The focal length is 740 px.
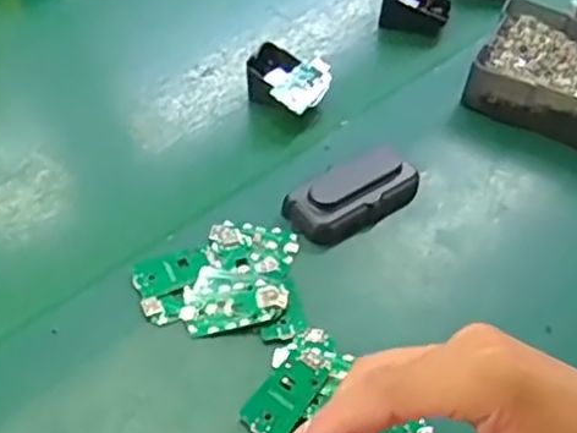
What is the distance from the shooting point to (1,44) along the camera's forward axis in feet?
2.82

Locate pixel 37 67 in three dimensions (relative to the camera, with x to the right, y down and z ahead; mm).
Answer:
(-307, -181, 898)

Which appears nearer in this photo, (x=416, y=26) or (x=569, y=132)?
(x=569, y=132)

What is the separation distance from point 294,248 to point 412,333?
10.5 cm

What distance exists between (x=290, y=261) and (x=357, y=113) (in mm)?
191

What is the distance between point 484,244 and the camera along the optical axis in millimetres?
574

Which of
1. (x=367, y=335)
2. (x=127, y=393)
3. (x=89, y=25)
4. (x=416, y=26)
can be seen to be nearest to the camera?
(x=127, y=393)

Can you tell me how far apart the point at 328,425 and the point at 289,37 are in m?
0.52

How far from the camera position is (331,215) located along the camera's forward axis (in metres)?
0.55

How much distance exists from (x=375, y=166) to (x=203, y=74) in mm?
207

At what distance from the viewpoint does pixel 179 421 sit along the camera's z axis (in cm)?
45.2

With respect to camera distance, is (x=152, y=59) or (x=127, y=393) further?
(x=152, y=59)

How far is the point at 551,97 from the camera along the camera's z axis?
62.5 centimetres

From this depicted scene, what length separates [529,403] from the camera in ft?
0.88

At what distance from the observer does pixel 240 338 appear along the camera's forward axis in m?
0.50

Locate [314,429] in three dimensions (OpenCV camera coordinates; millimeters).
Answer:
(10, 83, 285)

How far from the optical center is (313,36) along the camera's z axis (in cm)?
73.6

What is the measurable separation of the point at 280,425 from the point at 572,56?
1.458 ft

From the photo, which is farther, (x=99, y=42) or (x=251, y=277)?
(x=99, y=42)

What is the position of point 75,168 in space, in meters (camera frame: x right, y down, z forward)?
(-0.274, -0.062, 0.939)

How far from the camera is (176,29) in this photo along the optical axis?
3.174 feet

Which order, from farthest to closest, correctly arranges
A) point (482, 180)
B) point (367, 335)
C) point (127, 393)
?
1. point (482, 180)
2. point (367, 335)
3. point (127, 393)

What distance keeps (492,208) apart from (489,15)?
0.26m
